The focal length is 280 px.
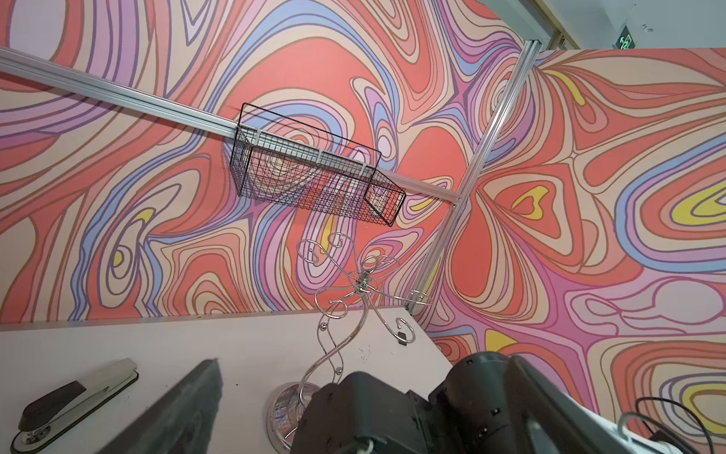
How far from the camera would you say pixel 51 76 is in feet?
1.381

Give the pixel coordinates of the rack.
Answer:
[343, 318]

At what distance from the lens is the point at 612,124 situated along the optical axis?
710 mm

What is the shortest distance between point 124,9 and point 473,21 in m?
0.805

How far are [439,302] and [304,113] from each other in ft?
2.592

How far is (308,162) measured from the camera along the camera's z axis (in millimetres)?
724

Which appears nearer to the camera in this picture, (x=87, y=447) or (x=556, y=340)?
(x=87, y=447)

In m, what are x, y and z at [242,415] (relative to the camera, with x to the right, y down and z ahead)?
(-0.233, 0.340, 0.555)

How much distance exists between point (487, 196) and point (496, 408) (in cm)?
87.9

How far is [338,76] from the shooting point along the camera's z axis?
0.672m

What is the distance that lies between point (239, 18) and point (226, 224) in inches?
16.28

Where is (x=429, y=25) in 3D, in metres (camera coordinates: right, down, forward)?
(0.174, -0.496, 0.729)

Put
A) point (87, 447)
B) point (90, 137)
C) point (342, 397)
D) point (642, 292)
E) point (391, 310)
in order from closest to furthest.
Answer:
point (342, 397) → point (87, 447) → point (90, 137) → point (642, 292) → point (391, 310)

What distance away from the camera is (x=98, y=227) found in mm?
556

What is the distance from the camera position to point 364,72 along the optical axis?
700 millimetres

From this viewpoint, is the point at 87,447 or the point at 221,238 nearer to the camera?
the point at 87,447

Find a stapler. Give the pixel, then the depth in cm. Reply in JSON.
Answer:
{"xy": [75, 401], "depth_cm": 43.3}

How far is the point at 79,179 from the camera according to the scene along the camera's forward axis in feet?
1.671

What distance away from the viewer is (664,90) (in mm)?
640
